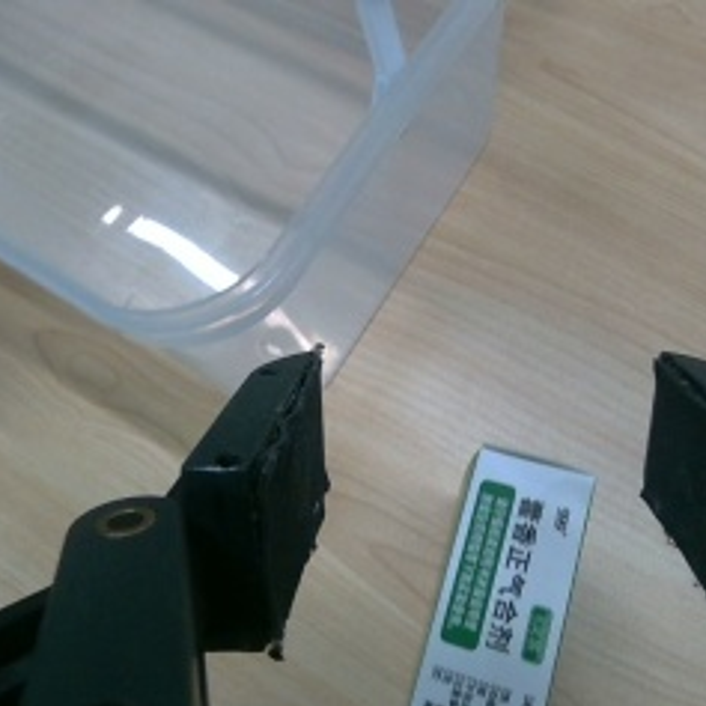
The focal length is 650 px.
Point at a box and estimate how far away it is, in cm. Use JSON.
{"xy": [490, 650], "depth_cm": 13.5}
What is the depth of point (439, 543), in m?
0.233
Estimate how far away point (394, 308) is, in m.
0.265
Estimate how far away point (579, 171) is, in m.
0.283
